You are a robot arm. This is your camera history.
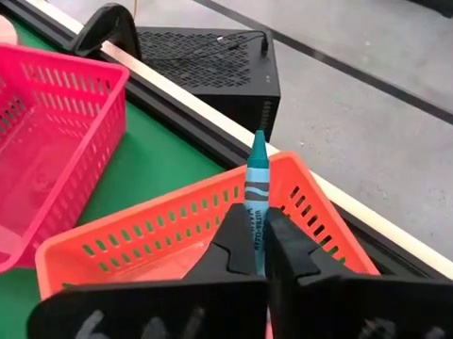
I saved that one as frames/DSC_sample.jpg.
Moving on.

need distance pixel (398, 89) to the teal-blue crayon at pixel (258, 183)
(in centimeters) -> 170.0 centimeters or so.
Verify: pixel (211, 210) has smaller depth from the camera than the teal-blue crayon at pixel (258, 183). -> no
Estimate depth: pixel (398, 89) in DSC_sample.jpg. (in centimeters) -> 151.6 centimeters.
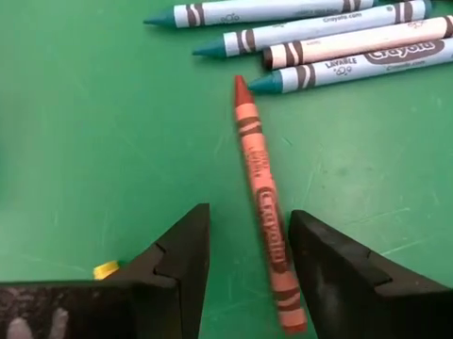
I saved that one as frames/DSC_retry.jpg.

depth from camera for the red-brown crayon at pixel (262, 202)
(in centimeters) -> I'd say 10.5 centimeters.
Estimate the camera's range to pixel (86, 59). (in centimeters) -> It's about 12.2 centimeters away.
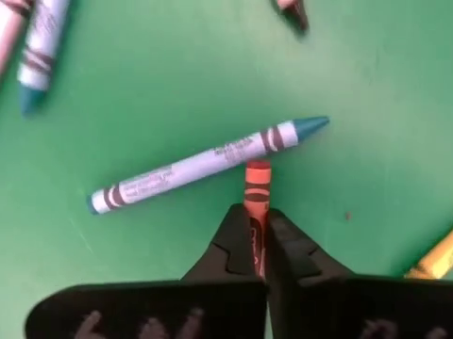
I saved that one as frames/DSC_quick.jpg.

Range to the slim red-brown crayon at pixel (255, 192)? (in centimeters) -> 10.6 centimeters.
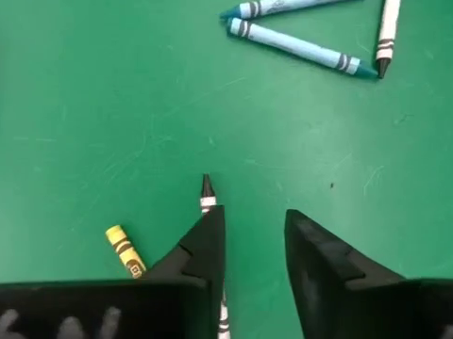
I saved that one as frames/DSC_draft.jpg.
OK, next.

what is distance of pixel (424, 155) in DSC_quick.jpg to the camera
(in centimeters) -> The depth is 11.4 centimeters.
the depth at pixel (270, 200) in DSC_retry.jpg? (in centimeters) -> Roughly 10.5 centimeters from the viewpoint.
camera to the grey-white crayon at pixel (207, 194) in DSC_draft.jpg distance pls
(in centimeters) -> 17.2 centimeters.
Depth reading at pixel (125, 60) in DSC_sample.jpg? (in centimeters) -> Estimated at 29.9 centimeters.
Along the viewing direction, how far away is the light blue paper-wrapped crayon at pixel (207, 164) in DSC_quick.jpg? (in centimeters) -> Around 11.0 centimeters.
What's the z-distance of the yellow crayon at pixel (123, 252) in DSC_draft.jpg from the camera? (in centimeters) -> Its depth is about 16.7 centimeters.
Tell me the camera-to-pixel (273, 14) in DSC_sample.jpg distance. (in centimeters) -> About 183.8 centimeters.
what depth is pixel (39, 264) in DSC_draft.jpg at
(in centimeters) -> Roughly 17.5 centimeters from the viewpoint.
